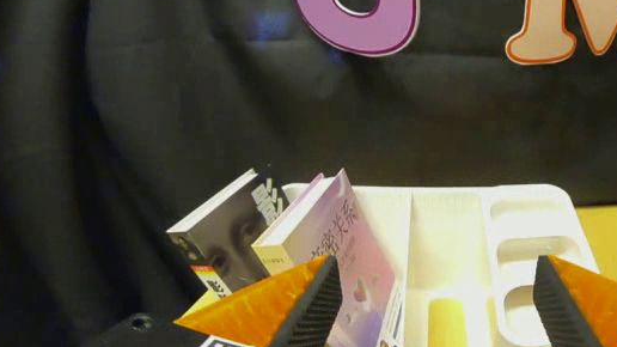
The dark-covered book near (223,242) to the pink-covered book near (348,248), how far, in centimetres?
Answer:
12.3 cm
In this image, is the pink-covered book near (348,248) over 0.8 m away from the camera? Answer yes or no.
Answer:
no
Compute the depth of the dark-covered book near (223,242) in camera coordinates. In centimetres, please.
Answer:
32.9 cm
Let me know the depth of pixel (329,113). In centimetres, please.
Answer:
64.4 cm
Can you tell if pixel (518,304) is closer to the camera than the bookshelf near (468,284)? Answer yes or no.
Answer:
yes
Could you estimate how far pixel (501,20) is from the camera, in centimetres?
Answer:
44.8 cm
